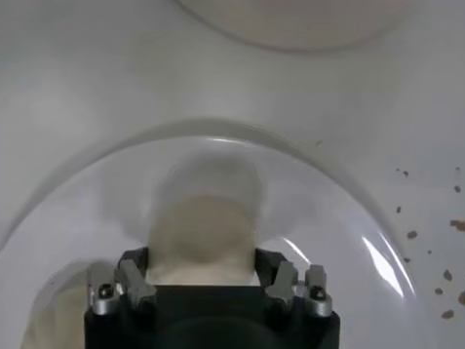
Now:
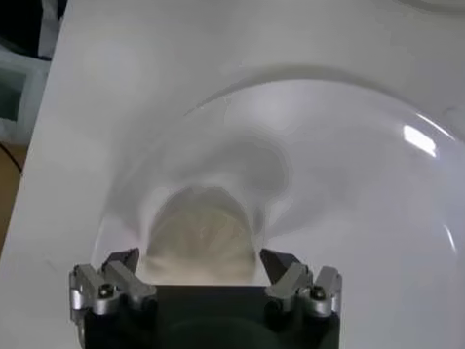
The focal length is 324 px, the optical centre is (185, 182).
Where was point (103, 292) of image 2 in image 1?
on the gripper
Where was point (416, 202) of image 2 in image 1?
[303, 240]
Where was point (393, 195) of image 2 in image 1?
[280, 237]
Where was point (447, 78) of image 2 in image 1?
[312, 113]
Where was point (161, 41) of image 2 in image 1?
[26, 115]
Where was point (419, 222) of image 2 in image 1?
[310, 260]
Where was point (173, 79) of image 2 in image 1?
[43, 152]
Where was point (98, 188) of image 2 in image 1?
out of view
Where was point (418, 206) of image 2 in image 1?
[306, 243]
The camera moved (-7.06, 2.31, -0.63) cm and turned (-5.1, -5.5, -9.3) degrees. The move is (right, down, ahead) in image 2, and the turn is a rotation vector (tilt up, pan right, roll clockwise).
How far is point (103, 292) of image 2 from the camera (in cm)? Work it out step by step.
Match in image 1: it moves with the camera, so can't triangulate
Depth ≈ 14.8 cm
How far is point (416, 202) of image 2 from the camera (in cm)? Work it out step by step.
Match in image 1: (303, 240)
Lens distortion: small
With the camera's turn undone = (303, 240) rotated by (5.1, 5.5, 9.3) degrees = (328, 234)
Parallax in x = 328 − 416 = -88 px
Pixels from centre = 328 − 185 = 143 px
Depth = (focal length × move right − pixels from centre × move ahead) / parallax = (324 × (-7.06) − 143 × (-0.63)) / (-88) = (-2287.44 − (-90.09)) / (-88) = -2197.35 / (-88) = 25.0 cm
